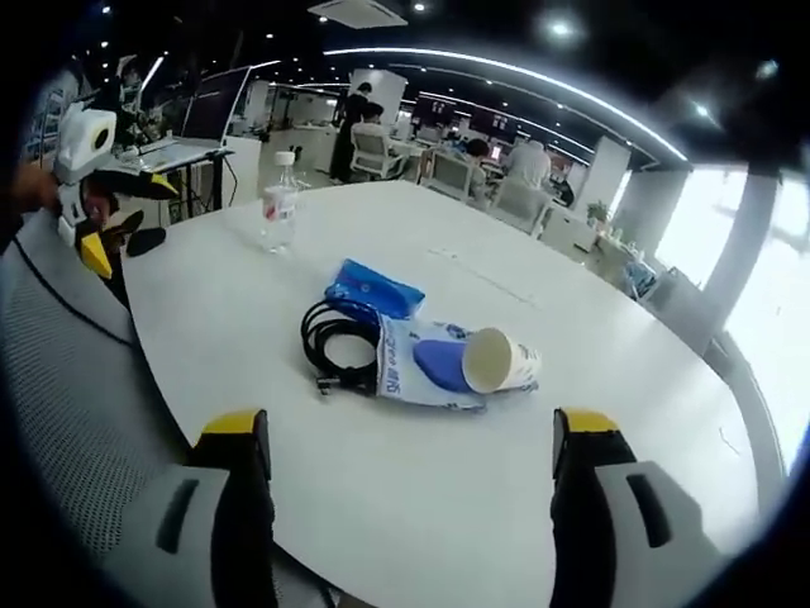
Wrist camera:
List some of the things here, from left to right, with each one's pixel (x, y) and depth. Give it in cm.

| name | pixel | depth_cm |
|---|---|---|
| clear plastic bottle | [280, 199] | 37.6 |
| blue tissue pack | [355, 281] | 38.5 |
| black coiled cable | [358, 319] | 35.2 |
| white office chair | [371, 156] | 269.4 |
| blue white plastic packet | [400, 376] | 27.0 |
| black monitor | [429, 112] | 300.9 |
| white office chair | [449, 175] | 234.1 |
| white paper cup | [492, 361] | 27.0 |
| black monitor | [500, 127] | 257.2 |
| white office chair | [522, 207] | 212.8 |
| green potted plant | [598, 214] | 268.9 |

